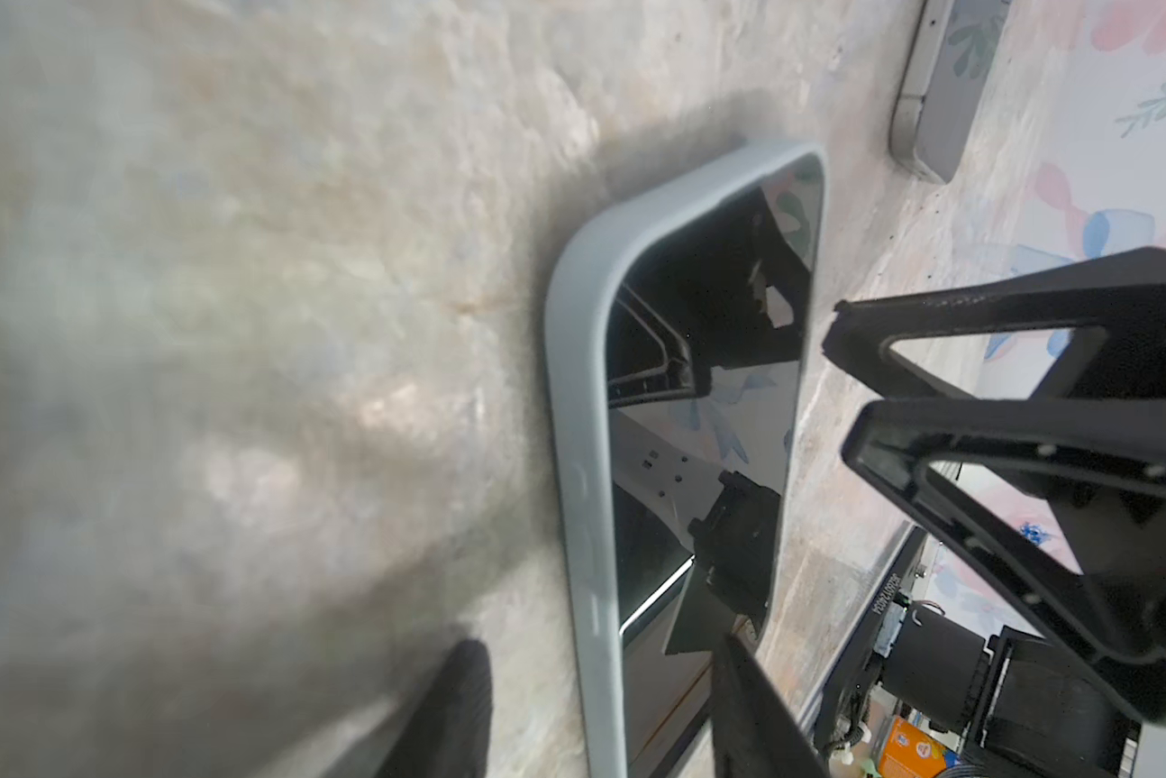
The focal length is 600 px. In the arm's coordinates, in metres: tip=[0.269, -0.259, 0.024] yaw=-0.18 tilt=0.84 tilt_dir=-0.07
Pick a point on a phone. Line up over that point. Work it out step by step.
Phone: at (678, 306)
Spot straight below the gripper: (523, 614)
Gap right in the picture: about 0.023 m
Gap up in the picture: about 0.049 m
Picture right, in the arm's axes = (cos(yaw), sin(yaw)) = (cos(-0.18), sin(-0.18)) = (0.984, -0.179)
Picture up, in the arm's axes = (-sin(yaw), cos(yaw)) = (0.179, 0.984)
Move = gap right * picture right + gap up * picture up = 0.023 * (0.984, -0.179) + 0.049 * (0.179, 0.984) = (0.031, 0.044) m
Target = tip + move = (0.269, -0.259) + (0.031, 0.044) = (0.300, -0.215) m
Distance to move = sqrt(0.031^2 + 0.044^2) = 0.054 m
Lined up before the move (within 0.02 m)? 0.054 >= 0.02, so no
